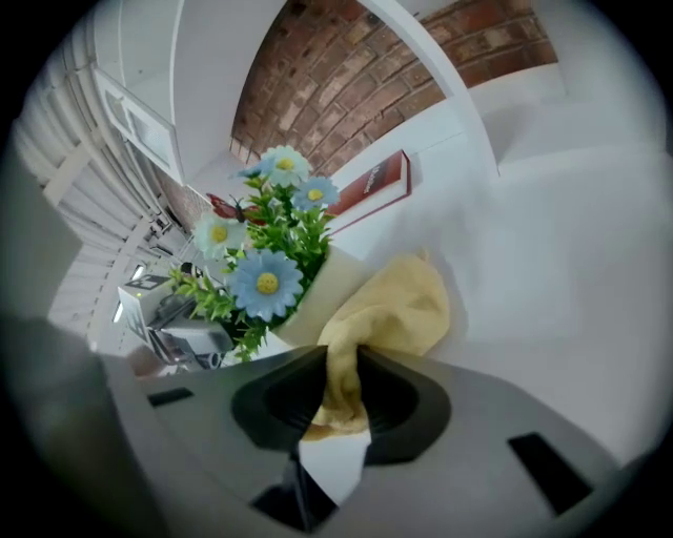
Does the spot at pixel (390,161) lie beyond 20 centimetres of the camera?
Yes
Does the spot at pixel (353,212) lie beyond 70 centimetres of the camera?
No
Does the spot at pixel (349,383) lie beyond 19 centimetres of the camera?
No
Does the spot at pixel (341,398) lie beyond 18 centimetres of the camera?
No
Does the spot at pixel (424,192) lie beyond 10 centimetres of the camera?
Yes
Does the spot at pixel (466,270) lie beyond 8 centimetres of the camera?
Yes
